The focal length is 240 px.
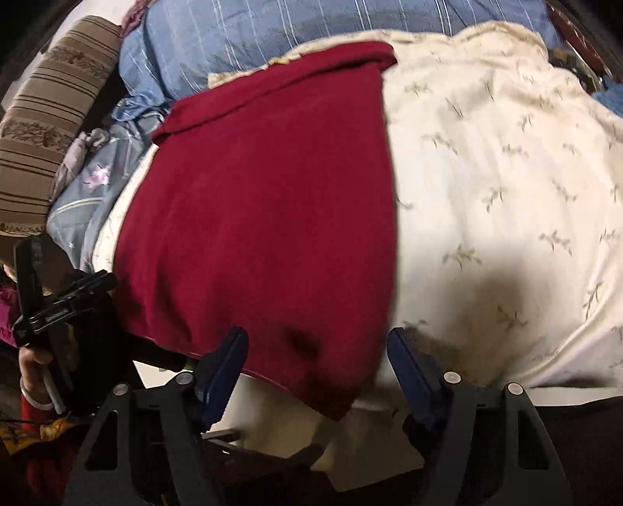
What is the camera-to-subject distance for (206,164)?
214 mm

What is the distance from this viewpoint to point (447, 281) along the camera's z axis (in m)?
0.119

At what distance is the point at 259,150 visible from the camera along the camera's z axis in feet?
0.605

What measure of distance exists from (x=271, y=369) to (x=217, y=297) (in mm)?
63

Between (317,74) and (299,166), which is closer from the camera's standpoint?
(299,166)

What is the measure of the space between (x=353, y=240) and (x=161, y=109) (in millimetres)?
714

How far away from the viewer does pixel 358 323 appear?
0.126 meters

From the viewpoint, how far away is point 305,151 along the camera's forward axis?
0.165 metres

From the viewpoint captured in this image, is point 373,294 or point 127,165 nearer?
point 373,294

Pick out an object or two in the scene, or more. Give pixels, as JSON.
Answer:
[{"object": "striped brown cushion", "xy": [46, 116]}]

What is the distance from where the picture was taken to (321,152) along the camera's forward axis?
0.160 metres

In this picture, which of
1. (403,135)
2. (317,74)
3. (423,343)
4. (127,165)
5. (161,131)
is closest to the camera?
(423,343)

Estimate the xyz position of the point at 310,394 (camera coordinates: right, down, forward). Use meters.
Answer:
(-0.003, 0.077, 0.129)

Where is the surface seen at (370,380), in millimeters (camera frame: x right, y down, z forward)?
(33, 69, 130)

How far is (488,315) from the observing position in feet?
0.351

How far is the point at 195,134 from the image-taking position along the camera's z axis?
0.262 metres

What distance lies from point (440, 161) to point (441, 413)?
0.463ft

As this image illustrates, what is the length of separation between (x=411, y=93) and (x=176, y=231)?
0.238 metres
